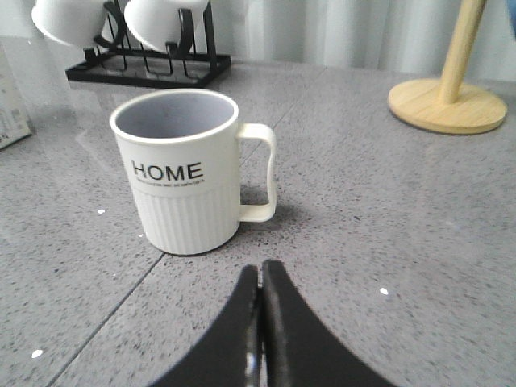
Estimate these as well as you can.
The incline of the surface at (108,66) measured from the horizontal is 1°.
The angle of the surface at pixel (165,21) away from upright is 31°.
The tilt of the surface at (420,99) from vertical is 88°.
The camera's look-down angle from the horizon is 36°.
